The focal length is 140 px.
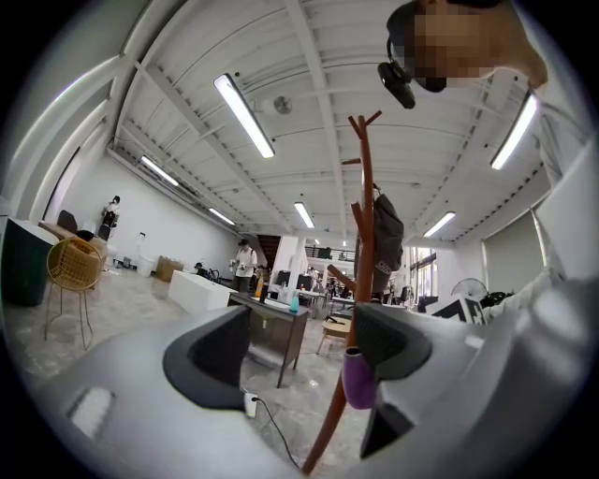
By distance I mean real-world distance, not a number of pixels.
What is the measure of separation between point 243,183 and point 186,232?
112.42 inches

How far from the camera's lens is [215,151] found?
1.900 meters

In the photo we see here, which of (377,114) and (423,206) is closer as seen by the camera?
(377,114)

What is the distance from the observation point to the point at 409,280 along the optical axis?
4094 millimetres

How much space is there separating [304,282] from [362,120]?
4.332 m

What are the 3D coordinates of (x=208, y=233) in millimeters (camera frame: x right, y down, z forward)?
(-3362, -154, 4470)

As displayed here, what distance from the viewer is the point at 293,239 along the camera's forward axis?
505.2 cm

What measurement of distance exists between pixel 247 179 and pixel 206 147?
1.009m

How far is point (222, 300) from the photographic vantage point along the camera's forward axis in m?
2.129

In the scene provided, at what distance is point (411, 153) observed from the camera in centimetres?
148.1

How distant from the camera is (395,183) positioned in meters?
2.087

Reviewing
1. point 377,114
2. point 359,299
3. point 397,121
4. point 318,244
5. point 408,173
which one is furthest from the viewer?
point 318,244

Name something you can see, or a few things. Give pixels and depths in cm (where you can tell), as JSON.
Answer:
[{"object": "yellow chair", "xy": [73, 268]}, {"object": "cloth", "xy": [387, 236], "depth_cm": 28.0}, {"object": "pole", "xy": [363, 233], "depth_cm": 28.2}]

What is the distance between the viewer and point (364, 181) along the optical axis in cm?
35.1

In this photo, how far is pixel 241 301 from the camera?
1287mm

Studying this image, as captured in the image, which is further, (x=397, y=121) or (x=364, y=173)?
(x=397, y=121)

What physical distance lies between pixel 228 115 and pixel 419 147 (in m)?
2.615

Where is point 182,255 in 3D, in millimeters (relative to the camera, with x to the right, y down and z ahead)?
(-3778, 570, 3607)
